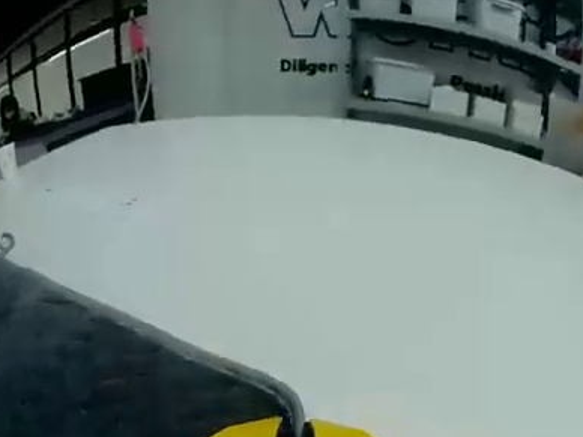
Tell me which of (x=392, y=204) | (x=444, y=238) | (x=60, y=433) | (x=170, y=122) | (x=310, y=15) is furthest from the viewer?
(x=310, y=15)

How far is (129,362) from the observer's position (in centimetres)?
12.6

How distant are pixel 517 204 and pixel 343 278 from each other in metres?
0.30

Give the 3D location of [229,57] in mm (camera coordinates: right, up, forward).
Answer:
(-494, 1351, 2369)

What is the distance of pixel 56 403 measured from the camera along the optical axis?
0.314 ft

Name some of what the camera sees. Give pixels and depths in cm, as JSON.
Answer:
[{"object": "towel", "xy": [42, 412], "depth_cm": 8.9}]

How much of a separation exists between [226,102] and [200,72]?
1.169ft

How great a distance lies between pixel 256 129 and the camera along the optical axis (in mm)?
664

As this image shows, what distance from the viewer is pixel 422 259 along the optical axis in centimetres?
22.4

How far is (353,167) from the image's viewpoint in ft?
1.37

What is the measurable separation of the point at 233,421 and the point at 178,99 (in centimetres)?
286.1

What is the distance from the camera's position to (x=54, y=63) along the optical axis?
131.82 inches

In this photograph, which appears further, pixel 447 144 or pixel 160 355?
pixel 447 144

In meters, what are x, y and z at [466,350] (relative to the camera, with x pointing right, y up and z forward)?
(0.097, -0.068, 0.144)

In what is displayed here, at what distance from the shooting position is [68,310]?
16.5 cm

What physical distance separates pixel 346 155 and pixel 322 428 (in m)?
0.43

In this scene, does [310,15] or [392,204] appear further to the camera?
[310,15]

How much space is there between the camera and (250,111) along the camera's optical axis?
256.5 cm
